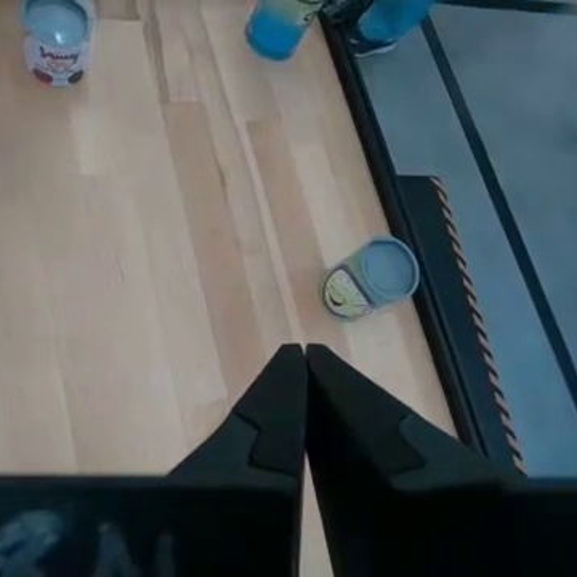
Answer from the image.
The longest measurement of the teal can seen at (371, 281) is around 9.8cm.
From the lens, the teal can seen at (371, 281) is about 48.4cm away.
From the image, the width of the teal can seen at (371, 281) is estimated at 5.7cm.
